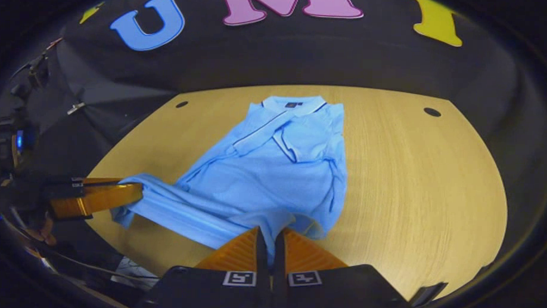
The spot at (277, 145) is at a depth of 43.1 cm.
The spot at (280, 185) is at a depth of 35.2 cm.
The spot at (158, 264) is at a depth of 24.4 cm.
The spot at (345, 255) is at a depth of 23.0 cm.
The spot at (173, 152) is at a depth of 49.6 cm.
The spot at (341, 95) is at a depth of 54.2 cm.
